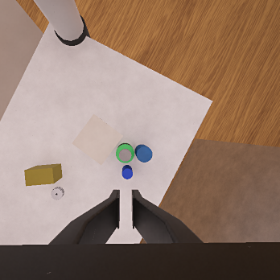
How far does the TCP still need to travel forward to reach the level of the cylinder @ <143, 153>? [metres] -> 0.322 metres
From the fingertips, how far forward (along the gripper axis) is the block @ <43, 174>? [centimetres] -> 33.0 centimetres
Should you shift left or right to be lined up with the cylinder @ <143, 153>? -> right
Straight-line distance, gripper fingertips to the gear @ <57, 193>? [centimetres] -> 44.3 centimetres
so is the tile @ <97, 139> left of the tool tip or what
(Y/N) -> Y
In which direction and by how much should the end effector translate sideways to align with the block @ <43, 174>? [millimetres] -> left: 214 millimetres
